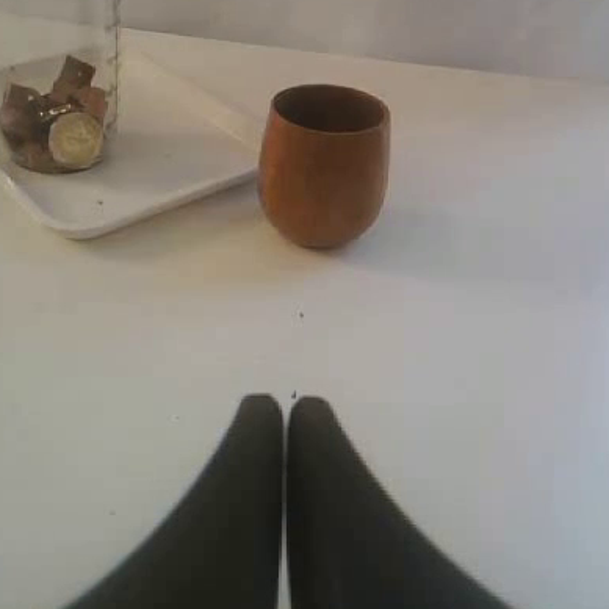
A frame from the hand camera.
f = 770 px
Between the white tray and the wooden cup, the one that lies farther from the camera is the white tray.
The width of the wooden cup is 70 millimetres.
As the crow flies, the white tray near [182, 146] to the wooden cup near [326, 146] is 172 millimetres.
